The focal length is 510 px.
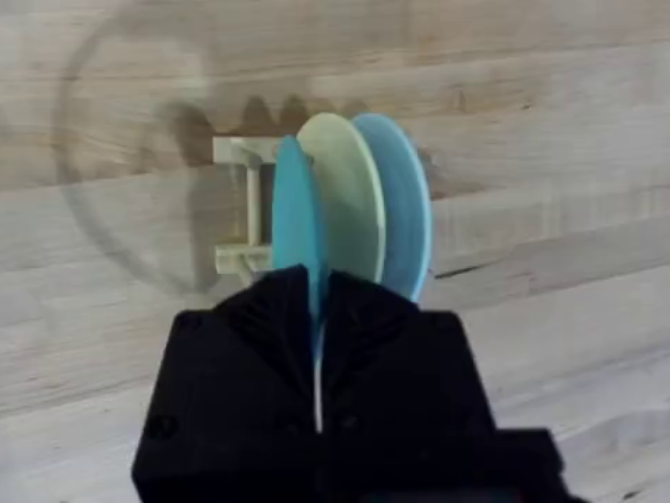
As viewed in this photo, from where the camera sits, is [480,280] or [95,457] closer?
[95,457]

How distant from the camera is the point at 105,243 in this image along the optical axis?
30.1 centimetres

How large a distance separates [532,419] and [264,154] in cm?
33.1

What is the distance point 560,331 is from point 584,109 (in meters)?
0.180

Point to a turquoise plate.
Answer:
(293,210)

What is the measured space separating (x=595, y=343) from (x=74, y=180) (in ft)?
1.399

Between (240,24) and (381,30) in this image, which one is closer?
(240,24)

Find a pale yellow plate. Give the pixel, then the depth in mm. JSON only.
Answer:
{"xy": [339, 189], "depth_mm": 247}

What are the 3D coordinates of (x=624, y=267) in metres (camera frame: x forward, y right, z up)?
(0.441, 0.243, -0.013)

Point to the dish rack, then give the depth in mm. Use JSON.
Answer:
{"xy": [236, 210], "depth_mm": 322}

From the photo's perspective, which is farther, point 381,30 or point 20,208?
point 381,30

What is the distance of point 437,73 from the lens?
0.343 m

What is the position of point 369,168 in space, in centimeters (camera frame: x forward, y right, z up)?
(22.7, 1.5, 3.7)

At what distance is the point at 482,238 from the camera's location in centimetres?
38.7

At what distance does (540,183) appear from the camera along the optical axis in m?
0.392

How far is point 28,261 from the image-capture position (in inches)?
11.40

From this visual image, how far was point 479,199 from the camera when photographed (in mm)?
378

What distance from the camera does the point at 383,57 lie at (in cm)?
32.8

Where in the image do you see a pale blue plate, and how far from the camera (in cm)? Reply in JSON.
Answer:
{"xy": [401, 196], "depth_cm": 23.9}

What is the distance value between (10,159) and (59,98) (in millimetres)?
43

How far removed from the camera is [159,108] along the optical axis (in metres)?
0.292
